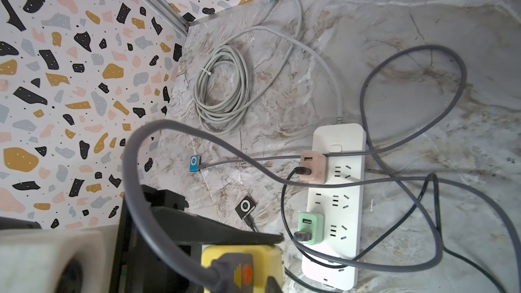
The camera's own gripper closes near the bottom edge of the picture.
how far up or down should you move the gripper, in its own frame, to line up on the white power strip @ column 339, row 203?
It's 0.091 m down in the gripper's frame.

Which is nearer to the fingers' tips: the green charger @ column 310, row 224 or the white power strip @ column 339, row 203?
The nearer one: the green charger.

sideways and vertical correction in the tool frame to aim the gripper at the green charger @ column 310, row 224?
It's 0.104 m right and 0.100 m down.

